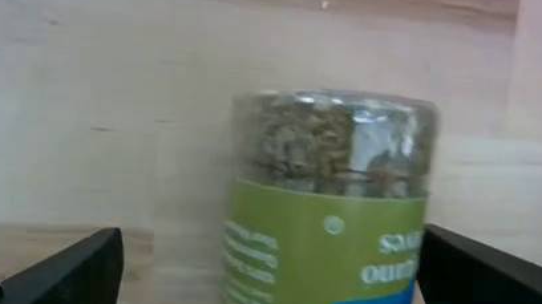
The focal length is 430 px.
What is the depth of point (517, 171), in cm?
12.4
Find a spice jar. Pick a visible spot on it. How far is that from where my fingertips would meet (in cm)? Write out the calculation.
Where the fingertips would meet: pixel (278, 249), depth ~ 10.9 cm
Spice jar: pixel (331, 252), depth ~ 8.4 cm
Forward = object depth - fingertip depth = 8.4 - 10.9 = -2.5 cm
Right of the fingertips ~ 0.8 cm
Down from the fingertips ~ -0.4 cm
Total distance = sqrt(forward**2 + right**2 + down**2) = sqrt((-2.5)**2 + 0.8**2 + (-0.4)**2) = 2.7 cm
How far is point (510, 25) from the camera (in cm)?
11.7
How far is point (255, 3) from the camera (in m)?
0.115
